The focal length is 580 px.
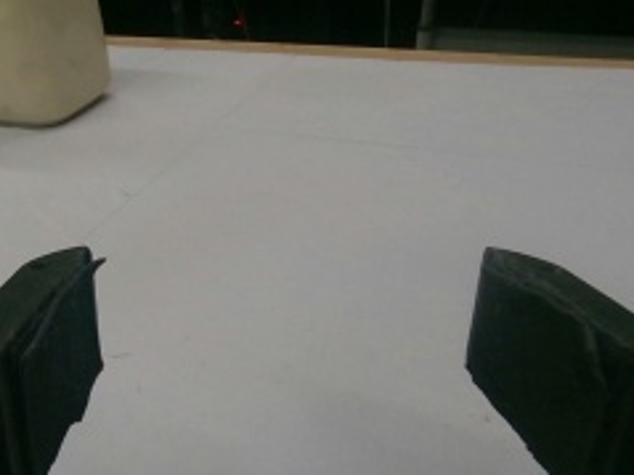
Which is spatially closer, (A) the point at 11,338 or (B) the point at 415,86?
(A) the point at 11,338

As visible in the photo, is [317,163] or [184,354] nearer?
[184,354]

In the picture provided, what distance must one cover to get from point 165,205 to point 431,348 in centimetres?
14.3

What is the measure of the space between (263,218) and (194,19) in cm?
173.7

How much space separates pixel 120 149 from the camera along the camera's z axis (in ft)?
1.062

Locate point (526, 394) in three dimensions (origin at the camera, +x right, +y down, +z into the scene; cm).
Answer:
(3.2, 2.4, 9.2)

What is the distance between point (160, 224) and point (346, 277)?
0.090 m

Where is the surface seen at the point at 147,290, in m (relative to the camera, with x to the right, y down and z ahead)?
(-0.065, 0.020, 0.215)

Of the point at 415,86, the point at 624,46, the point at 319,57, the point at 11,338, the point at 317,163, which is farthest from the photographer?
the point at 624,46

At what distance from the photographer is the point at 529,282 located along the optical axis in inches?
3.65

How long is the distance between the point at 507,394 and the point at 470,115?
0.925ft

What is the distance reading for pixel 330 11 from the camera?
1.656m

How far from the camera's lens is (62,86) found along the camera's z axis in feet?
1.131

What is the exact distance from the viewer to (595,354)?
0.257 feet

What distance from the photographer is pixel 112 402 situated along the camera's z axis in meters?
0.169

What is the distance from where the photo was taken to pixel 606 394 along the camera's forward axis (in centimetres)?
7.6

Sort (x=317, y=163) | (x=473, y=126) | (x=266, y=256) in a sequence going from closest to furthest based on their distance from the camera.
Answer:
(x=266, y=256)
(x=317, y=163)
(x=473, y=126)

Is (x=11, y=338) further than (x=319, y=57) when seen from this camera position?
No

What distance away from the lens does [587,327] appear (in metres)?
0.080

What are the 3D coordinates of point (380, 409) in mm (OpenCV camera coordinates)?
(18, 51, 171)

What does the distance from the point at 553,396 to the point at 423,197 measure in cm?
19.4

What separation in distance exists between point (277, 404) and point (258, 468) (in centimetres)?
2.3

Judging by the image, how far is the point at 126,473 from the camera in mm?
149
